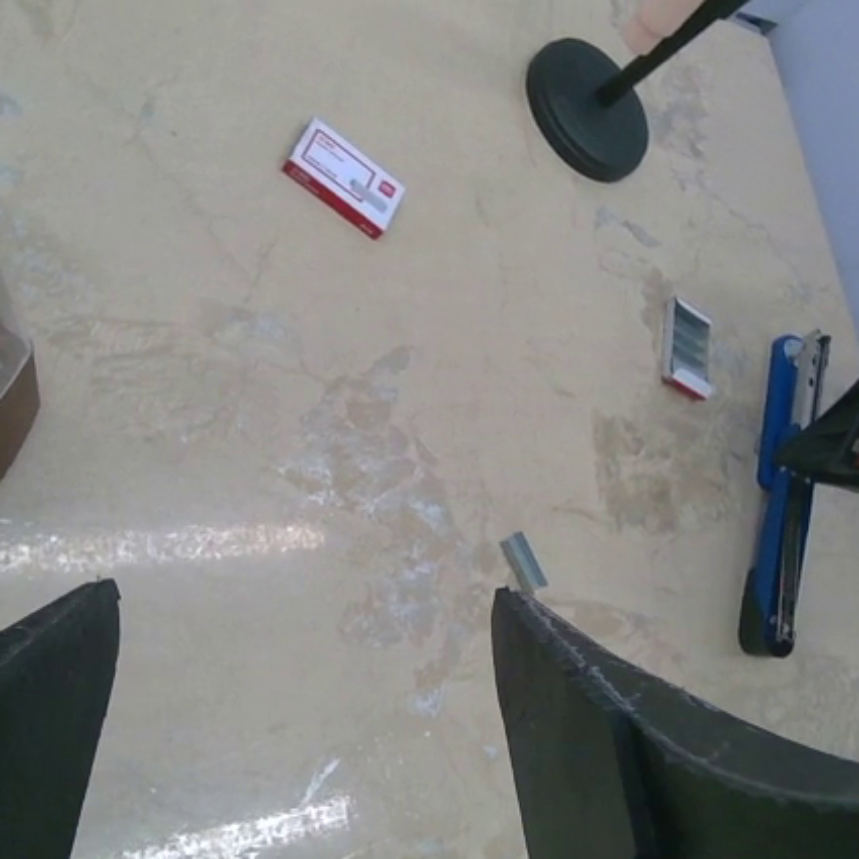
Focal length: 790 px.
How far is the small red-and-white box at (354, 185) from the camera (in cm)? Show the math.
True span ≈ 6.8 cm
Endpoints: (298, 142), (393, 215)
Apparent span = √((393 - 298)² + (215 - 142)²) = 120 px
Distance from the camera = focal length · true span / apparent span = 790 · 6.8 / 120 = 44.8 cm
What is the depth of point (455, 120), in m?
0.529
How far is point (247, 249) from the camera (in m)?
0.421
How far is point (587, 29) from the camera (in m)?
0.637
